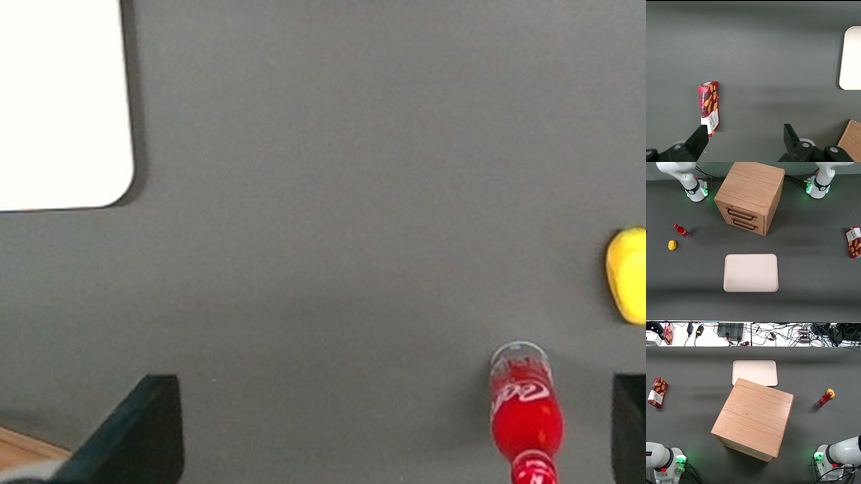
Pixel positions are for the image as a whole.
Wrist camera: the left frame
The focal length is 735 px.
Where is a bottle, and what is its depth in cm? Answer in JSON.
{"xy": [525, 426], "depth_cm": 50.6}
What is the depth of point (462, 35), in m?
0.617
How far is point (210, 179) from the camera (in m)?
0.637
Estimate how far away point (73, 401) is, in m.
0.661
